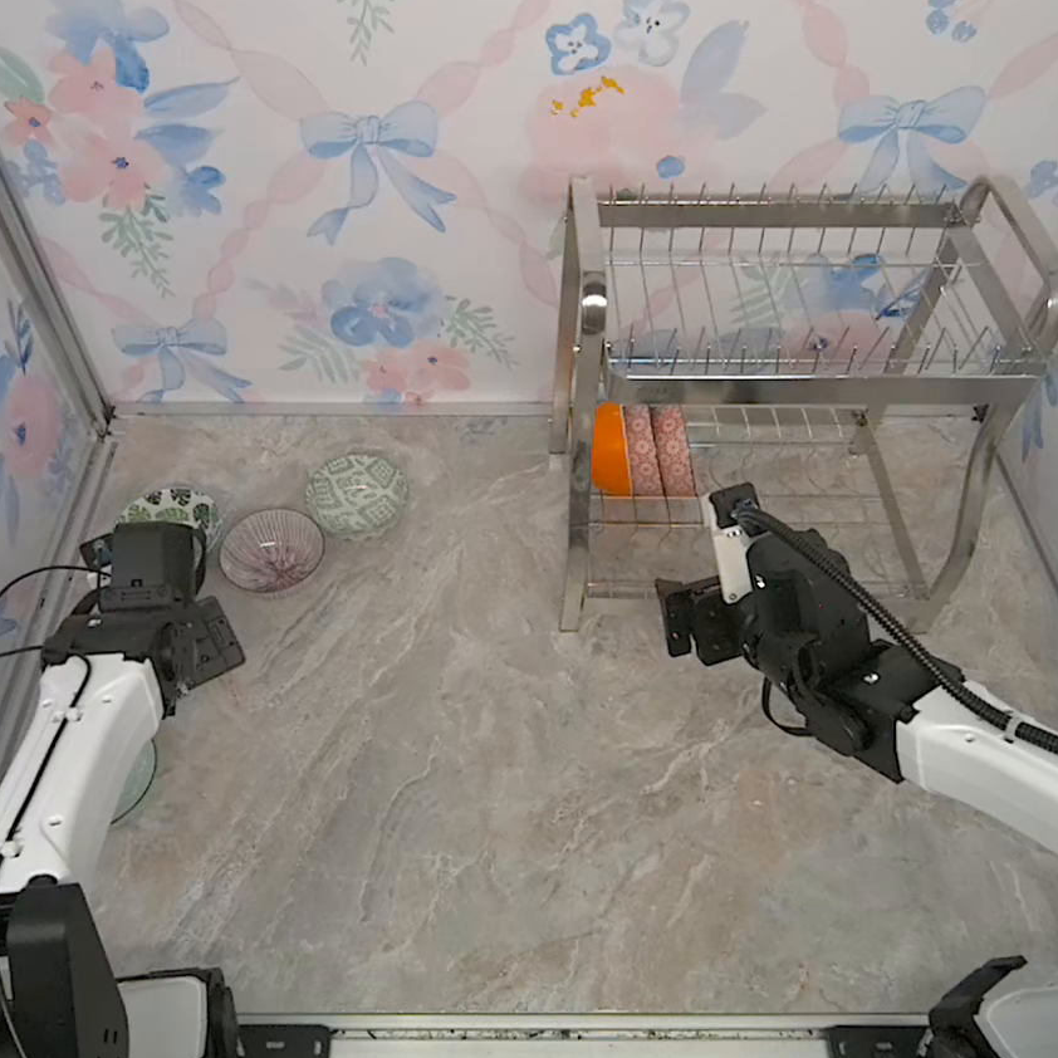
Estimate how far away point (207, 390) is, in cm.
124.3
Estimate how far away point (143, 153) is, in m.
0.995
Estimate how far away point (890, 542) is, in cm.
106.1
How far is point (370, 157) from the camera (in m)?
1.000
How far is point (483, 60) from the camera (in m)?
0.926
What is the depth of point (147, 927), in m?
0.828
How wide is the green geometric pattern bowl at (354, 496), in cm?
11.3
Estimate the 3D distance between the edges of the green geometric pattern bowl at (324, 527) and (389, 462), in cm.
10.8
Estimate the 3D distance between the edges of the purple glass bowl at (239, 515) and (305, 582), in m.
0.105
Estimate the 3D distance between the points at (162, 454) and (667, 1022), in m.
0.858
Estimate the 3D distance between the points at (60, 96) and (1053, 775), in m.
1.020
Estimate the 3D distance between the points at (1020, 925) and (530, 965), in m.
0.439
